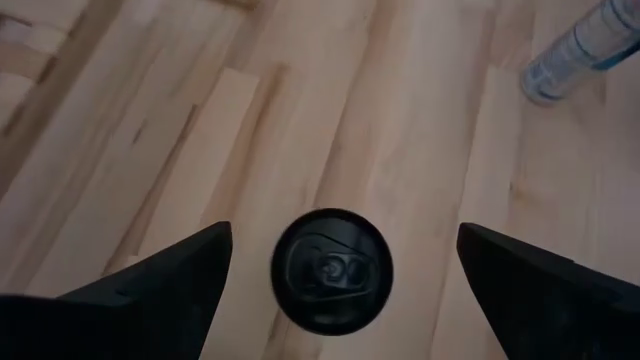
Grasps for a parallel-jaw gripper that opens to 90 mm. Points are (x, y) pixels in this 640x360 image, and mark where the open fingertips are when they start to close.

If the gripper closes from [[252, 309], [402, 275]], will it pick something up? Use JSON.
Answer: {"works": true}

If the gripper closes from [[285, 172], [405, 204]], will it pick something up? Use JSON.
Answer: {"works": false, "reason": "misses"}

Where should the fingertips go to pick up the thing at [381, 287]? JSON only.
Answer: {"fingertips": [[321, 197], [330, 346]]}

